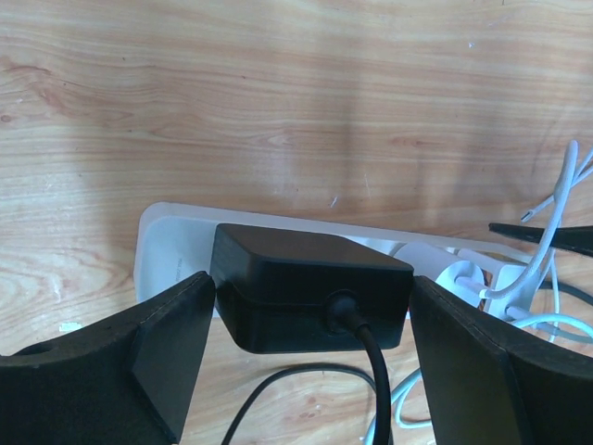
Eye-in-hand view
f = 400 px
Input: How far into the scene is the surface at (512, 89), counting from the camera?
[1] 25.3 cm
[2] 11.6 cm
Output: [1] 25.3 cm
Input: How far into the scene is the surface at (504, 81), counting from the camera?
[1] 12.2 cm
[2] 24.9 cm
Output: [2] 24.9 cm
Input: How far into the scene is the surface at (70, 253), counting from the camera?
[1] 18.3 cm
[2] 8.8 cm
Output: [1] 18.3 cm
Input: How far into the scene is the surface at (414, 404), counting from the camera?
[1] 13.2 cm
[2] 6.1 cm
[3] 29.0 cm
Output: [3] 29.0 cm
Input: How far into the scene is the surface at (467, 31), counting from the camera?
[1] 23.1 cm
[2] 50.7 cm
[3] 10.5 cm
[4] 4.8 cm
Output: [1] 23.1 cm
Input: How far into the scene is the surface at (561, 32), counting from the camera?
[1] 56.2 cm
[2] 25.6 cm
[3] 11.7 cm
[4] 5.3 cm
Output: [2] 25.6 cm
